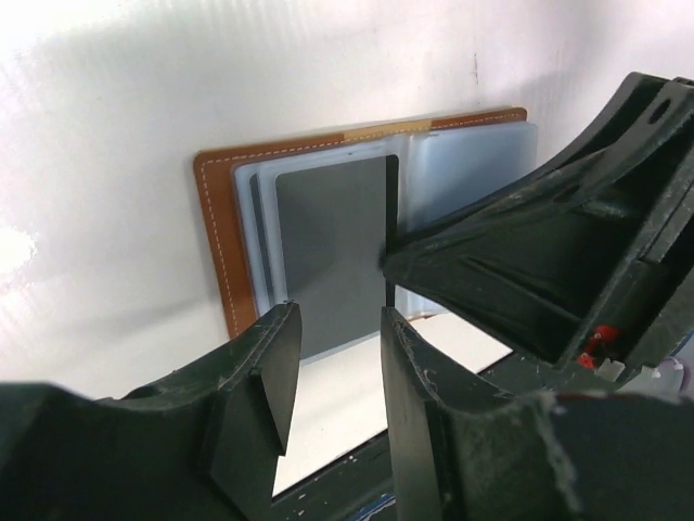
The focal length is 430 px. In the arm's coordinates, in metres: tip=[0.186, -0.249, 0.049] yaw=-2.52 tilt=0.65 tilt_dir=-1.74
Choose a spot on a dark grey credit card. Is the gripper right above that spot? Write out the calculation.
Dark grey credit card: pixel (331, 244)
Spot straight below the gripper: (302, 271)
Offset right in the picture: about 0.012 m
Offset up in the picture: about 0.010 m
Picture right, in the arm's axes = (cos(yaw), sin(yaw)) = (cos(-2.52), sin(-2.52)) = (-0.813, -0.582)
Picture up, in the arm's axes = (-sin(yaw), cos(yaw)) = (0.582, -0.813)
Move = offset right * picture right + offset up * picture up = 0.012 * (-0.813, -0.582) + 0.010 * (0.582, -0.813) = (-0.004, -0.015) m
New position = tip + move = (0.186, -0.249) + (-0.004, -0.015) = (0.182, -0.264) m
Distance to move = sqrt((-0.004)^2 + (-0.015)^2) = 0.016 m
Lined up (within 0.02 m)? 0.016 < 0.02, so yes
